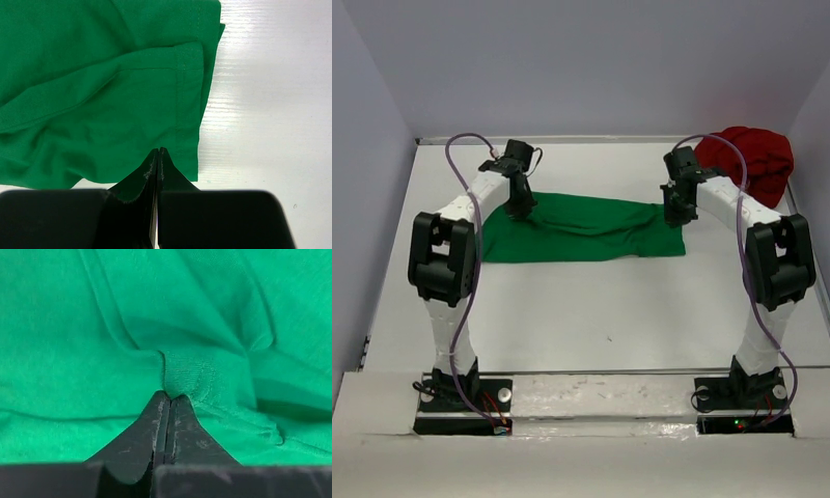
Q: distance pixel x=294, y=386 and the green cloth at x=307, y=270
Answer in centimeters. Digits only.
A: 6.5
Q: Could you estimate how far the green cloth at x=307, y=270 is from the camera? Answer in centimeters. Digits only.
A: 16.6
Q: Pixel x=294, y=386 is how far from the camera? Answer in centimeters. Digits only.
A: 19.9
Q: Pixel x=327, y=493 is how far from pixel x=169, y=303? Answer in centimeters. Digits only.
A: 14.8
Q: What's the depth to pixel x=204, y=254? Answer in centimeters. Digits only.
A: 16.2
